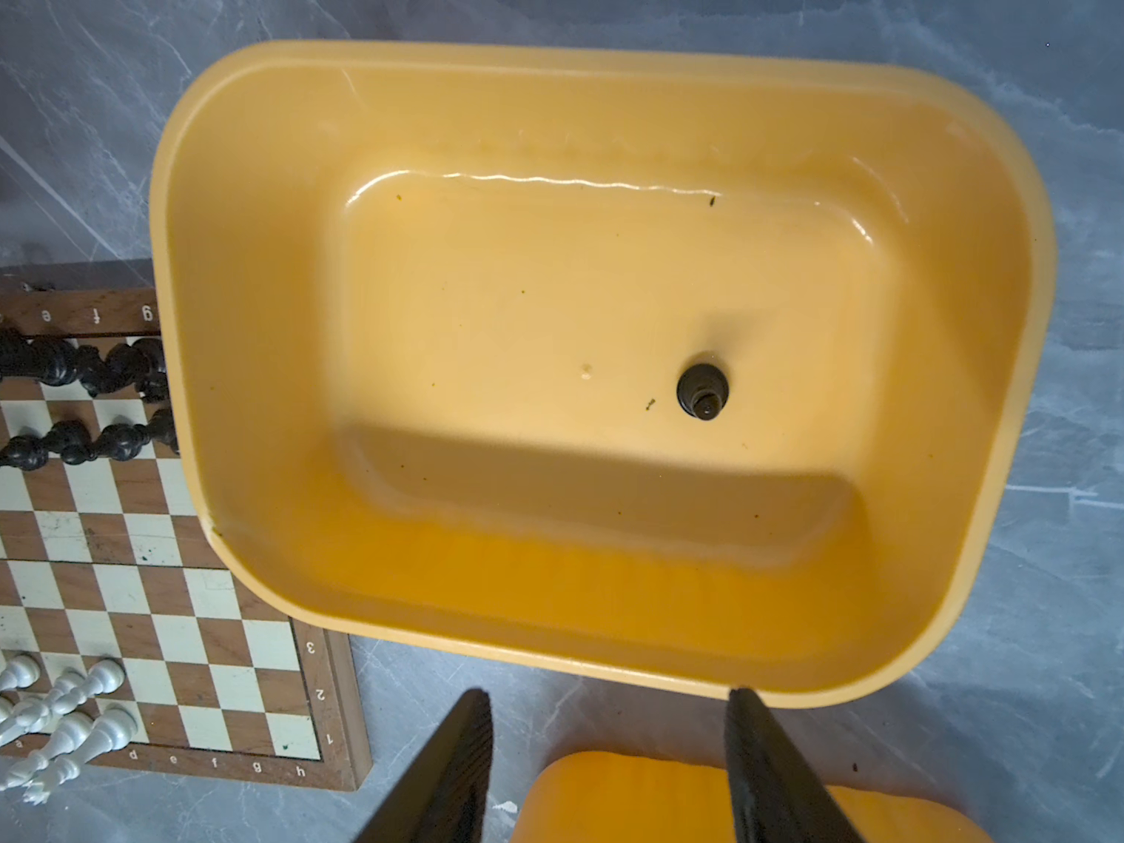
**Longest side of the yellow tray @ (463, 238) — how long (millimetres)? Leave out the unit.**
243

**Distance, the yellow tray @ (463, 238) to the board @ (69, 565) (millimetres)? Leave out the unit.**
256

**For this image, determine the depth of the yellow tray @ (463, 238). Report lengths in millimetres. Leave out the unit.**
195

